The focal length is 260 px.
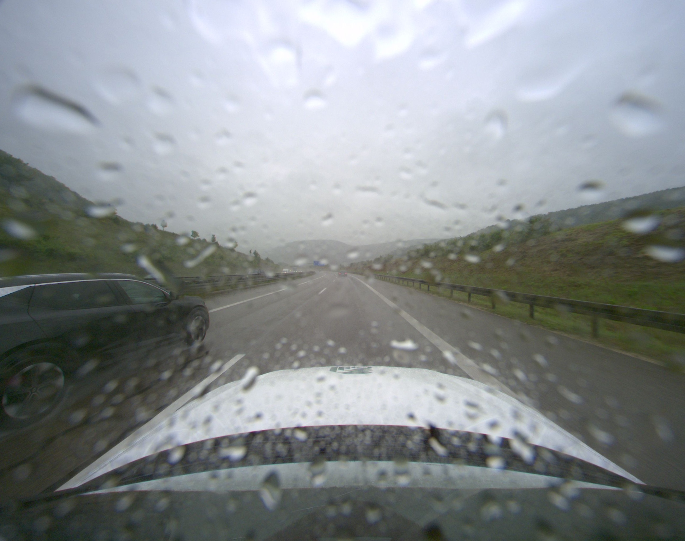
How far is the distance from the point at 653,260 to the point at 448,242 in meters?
27.9

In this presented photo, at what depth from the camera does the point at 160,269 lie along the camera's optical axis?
46.7 meters

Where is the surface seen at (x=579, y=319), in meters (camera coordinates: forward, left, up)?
(8.33, -7.56, -1.62)

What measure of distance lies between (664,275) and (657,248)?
224 centimetres

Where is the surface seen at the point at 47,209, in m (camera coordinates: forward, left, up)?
(46.94, 54.82, 10.85)

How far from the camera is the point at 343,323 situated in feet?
24.2

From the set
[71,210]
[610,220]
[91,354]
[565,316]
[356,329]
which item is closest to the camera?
[91,354]

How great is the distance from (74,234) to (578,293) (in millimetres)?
64780

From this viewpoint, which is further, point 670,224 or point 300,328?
point 670,224

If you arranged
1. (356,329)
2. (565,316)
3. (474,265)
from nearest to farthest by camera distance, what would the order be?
(356,329)
(565,316)
(474,265)

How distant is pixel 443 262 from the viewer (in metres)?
31.8

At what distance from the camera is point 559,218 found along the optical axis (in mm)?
18913

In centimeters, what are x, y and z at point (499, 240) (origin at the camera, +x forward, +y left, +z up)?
(2413, -1437, 261)

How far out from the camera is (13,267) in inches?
1034

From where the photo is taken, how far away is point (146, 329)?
4.02 m

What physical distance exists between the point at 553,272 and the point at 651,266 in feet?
12.4

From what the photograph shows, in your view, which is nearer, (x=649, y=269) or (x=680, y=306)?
(x=680, y=306)

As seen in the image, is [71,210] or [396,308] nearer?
[396,308]

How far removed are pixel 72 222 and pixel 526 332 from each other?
72.1 meters

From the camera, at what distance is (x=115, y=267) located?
38.2 m

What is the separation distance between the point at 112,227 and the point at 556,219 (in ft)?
261

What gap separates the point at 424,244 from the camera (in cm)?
4726

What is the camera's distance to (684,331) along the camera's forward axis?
406 cm
